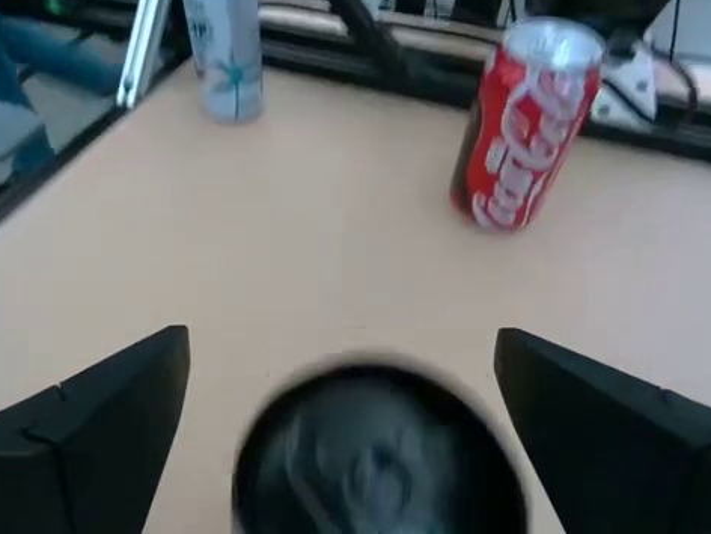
**From the camera's viewpoint, should the silver can @ <214, 56> be moved left or right to close the sideways gap to the red cola can @ <543, 68>?**
right

**In a depth image where larger numbers mean farther from the camera, which would have the smaller value, the red cola can @ <543, 68> or the silver can @ <214, 56>?**
the red cola can

**One person says the silver can @ <214, 56> is left of the red cola can @ <543, 68> in the camera view; another says right. Which word did the mistaken person use: left or right?**
right

**Subtracting the camera distance of the red cola can @ <543, 68> from that of the silver can @ <214, 56>, is the result negative or positive?**
positive

